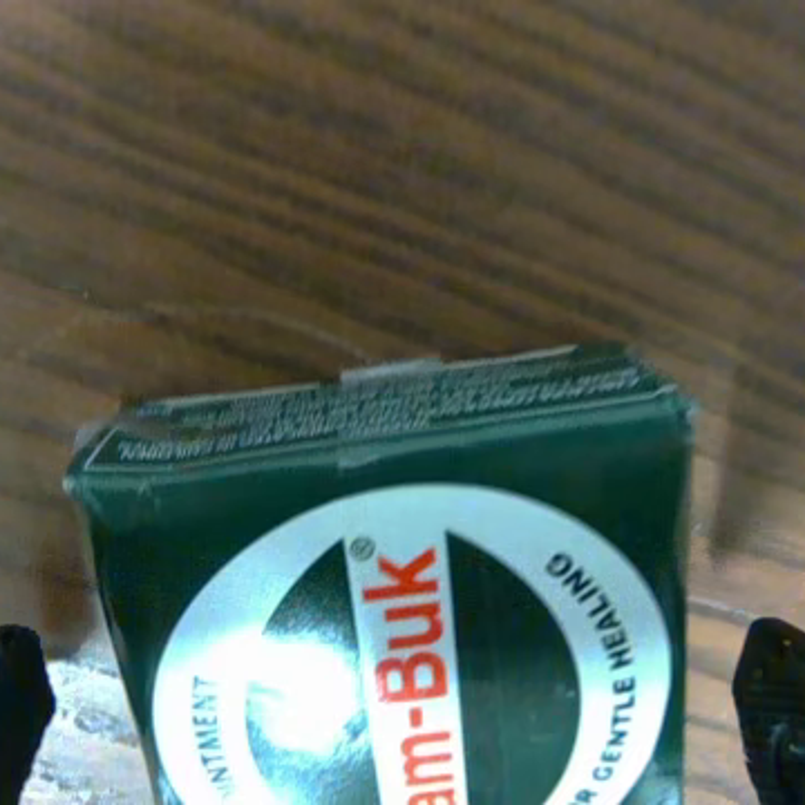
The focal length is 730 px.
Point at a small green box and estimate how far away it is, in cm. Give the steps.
Pixel: (392, 537)
Edges: (99, 575), (683, 575)
Apparent size = 683 - 99 = 584 px
Real size ≈ 5.9 cm
Distance = focal length × real size / apparent size = 730 × 5.9 / 584 = 7.4 cm
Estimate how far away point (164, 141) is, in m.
0.080
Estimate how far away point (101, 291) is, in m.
0.085
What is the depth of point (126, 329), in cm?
8.7
